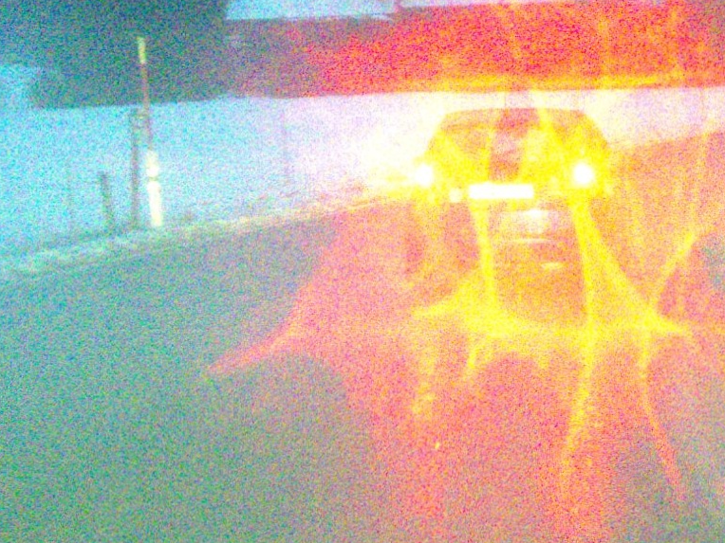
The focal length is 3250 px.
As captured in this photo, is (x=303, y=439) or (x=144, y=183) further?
(x=144, y=183)

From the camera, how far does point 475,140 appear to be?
25.6 metres

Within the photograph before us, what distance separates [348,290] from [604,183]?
85.3 inches

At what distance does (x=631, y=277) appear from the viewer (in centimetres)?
2539

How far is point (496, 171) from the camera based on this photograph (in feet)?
83.6

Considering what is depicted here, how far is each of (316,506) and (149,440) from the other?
2.43 m

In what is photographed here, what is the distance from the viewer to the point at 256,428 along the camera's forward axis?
1649cm

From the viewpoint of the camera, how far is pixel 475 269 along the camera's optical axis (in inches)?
1005

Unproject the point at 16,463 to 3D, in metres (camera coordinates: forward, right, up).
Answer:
(14.58, -1.55, -0.86)

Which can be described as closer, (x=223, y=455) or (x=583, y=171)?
(x=223, y=455)

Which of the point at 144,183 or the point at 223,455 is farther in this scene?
the point at 144,183

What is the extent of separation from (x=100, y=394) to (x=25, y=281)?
10531mm

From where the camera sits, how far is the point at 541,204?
2544 cm

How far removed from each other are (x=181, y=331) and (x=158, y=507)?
9.42 m

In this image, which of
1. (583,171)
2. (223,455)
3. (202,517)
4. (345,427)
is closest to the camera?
(202,517)

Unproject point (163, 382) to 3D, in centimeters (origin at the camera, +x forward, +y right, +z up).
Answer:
(1831, -112, -62)

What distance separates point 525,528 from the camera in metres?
12.6

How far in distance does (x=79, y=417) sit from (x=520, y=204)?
913 centimetres

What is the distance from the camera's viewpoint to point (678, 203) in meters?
25.3

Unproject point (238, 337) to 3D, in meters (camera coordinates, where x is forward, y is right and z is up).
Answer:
(22.33, -0.85, -0.45)

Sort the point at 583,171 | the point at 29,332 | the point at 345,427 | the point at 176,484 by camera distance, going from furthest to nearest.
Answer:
the point at 583,171 > the point at 29,332 > the point at 345,427 > the point at 176,484

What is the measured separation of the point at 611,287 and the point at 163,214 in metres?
12.2

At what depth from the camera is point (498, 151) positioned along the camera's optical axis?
1003 inches
